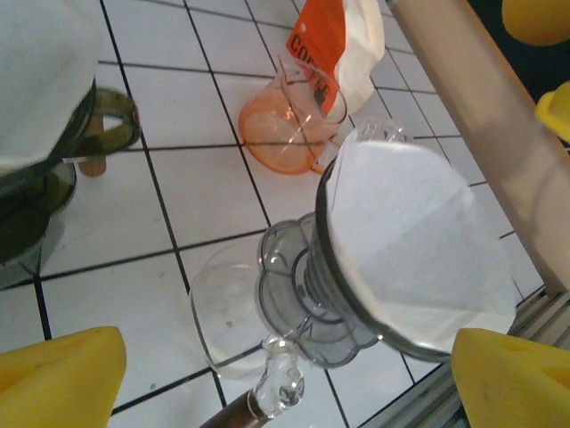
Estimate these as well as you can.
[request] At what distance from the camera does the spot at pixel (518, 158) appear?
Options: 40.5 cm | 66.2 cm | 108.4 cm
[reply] 66.2 cm
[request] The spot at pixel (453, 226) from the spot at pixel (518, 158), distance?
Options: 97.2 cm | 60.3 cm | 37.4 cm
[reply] 60.3 cm
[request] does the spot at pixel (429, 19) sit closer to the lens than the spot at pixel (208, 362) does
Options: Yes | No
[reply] No
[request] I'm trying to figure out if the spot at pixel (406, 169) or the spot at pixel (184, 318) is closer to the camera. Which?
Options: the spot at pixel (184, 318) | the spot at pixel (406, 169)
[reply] the spot at pixel (406, 169)
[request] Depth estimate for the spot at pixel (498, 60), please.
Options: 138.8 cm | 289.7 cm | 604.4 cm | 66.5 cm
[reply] 66.5 cm
